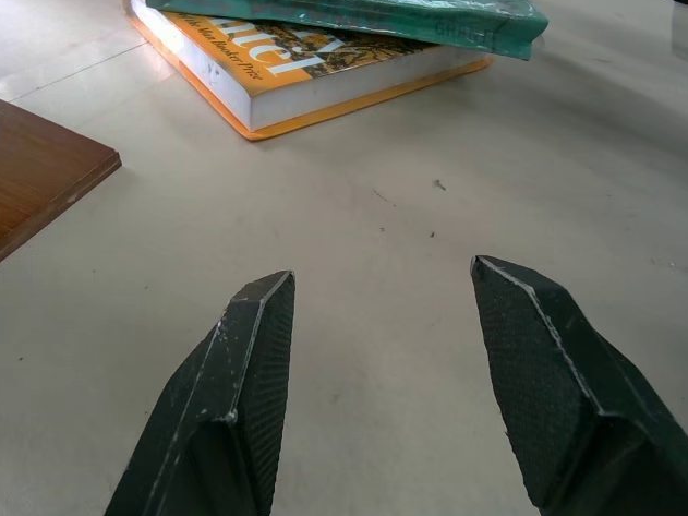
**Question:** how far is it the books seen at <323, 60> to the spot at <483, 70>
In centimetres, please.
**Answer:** 15.1 cm.

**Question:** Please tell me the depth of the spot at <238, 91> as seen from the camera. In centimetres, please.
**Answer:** 21.6 cm.

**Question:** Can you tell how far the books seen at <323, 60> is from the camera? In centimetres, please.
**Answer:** 24.1 cm.

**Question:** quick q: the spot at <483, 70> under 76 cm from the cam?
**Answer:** Yes.

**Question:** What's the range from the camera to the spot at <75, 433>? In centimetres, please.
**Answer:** 12.1 cm.

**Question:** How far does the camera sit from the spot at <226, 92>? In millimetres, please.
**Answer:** 226 mm.

